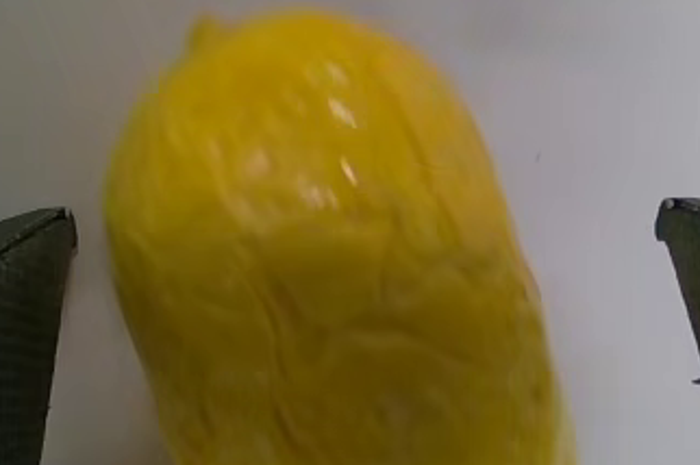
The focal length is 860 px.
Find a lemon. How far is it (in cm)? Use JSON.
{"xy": [325, 283], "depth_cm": 7.9}
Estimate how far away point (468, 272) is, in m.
0.084
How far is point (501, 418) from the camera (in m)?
0.087
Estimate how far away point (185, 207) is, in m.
0.079
